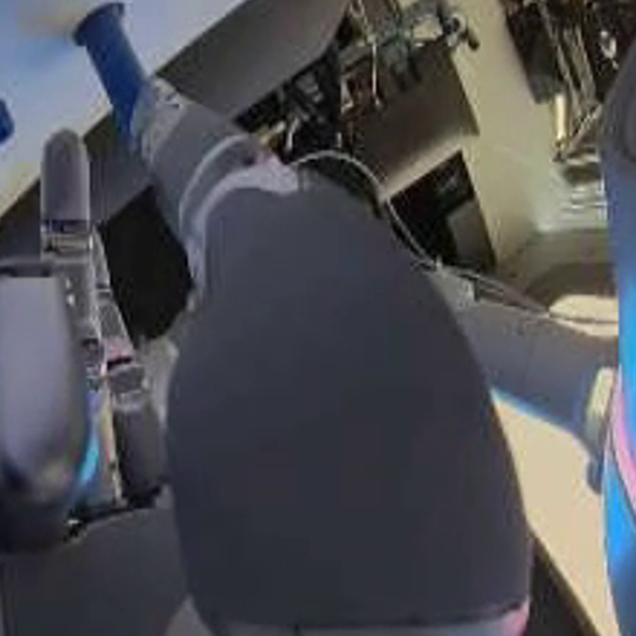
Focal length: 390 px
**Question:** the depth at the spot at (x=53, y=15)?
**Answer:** About 92 mm

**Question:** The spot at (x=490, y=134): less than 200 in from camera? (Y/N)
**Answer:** Y

